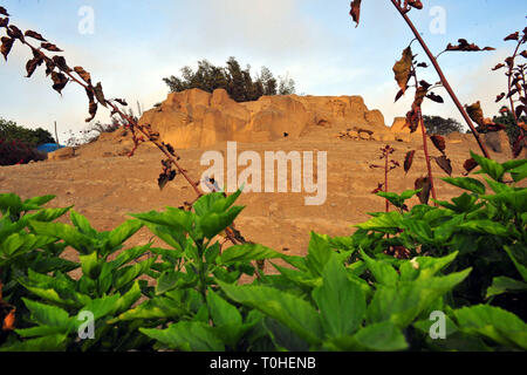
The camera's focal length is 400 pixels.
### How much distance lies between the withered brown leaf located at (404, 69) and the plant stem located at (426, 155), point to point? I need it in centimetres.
13.4 cm

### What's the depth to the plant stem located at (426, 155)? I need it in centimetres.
60.6 cm

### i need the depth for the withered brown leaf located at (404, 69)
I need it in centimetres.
56.2 cm

